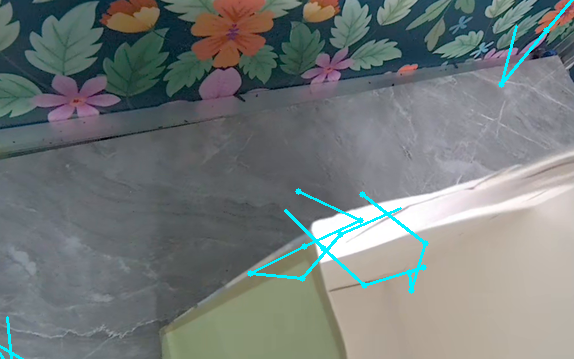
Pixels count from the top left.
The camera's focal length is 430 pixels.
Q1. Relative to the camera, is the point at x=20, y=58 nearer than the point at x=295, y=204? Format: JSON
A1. {"value": true}

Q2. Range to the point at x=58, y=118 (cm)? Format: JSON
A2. {"value_cm": 39.4}

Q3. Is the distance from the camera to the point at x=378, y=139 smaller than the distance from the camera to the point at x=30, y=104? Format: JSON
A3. {"value": false}

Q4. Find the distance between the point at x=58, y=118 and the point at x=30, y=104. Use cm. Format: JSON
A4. {"value_cm": 2.6}

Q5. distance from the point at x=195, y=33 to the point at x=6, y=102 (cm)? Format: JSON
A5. {"value_cm": 15.0}

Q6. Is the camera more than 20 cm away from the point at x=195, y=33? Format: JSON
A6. {"value": true}

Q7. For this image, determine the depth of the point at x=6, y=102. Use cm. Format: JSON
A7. {"value_cm": 36.0}

